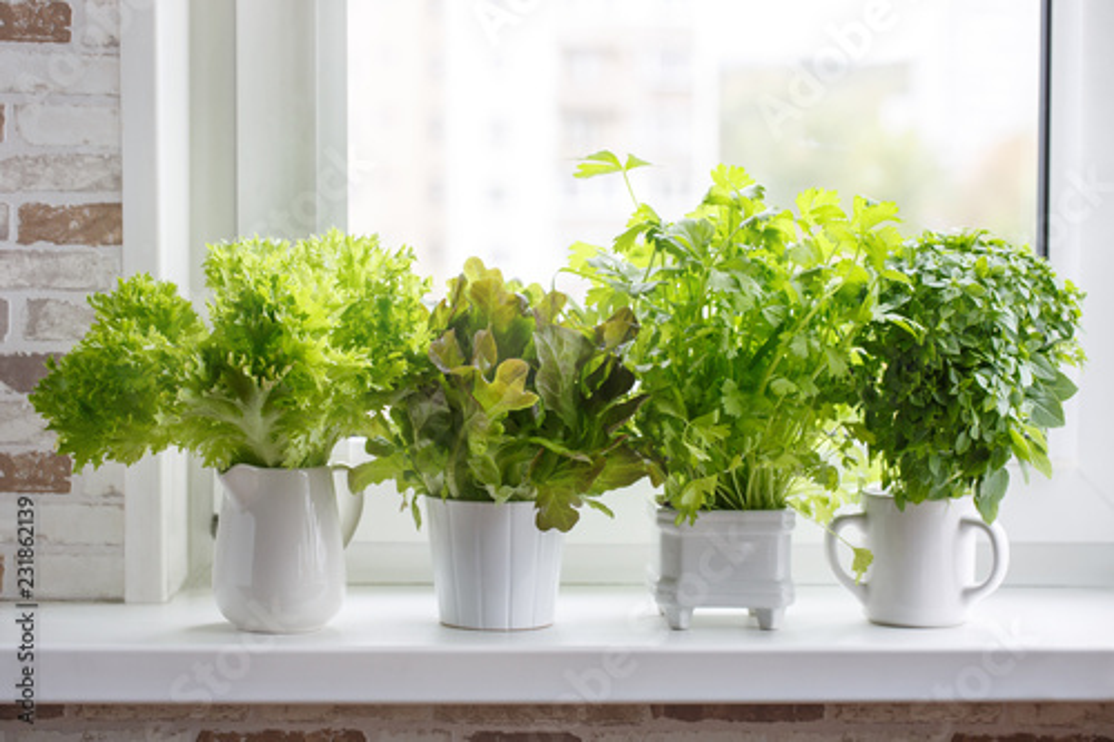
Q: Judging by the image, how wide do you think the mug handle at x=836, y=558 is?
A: 0.036 m
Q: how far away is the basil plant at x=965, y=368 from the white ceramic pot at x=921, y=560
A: 0.141 m
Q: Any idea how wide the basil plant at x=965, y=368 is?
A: 0.144 m
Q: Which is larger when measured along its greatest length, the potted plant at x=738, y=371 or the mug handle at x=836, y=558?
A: The potted plant
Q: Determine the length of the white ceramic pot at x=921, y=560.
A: 0.124 m
